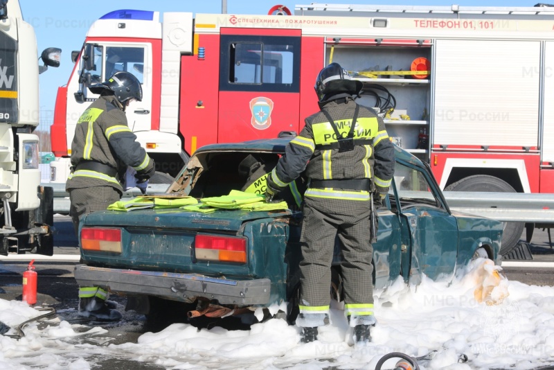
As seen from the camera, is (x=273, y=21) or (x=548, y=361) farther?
(x=273, y=21)

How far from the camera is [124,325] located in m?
10.8

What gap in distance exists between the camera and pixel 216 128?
20.8m

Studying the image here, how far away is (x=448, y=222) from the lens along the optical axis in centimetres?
1191

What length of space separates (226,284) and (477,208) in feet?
37.1

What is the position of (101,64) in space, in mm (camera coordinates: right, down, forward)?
(-2557, -1750, 20328)

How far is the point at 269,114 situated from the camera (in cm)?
2077

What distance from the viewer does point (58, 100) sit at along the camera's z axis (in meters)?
20.5

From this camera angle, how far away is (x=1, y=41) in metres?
11.9

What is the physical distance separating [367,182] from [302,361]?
57.7 inches

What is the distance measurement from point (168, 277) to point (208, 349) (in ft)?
1.76

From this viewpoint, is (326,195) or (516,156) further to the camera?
(516,156)

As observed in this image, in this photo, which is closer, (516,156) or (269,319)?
(269,319)

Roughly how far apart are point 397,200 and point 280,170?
5.96 ft

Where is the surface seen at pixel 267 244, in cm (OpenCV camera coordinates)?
(-6, 38, 889)

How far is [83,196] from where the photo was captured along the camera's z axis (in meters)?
11.3

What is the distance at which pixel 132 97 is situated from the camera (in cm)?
1197

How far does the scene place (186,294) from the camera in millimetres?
8914

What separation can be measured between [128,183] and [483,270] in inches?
125

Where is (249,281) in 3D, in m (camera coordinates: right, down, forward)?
(-0.17, 0.60, 8.62)

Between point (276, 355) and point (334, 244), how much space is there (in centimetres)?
101
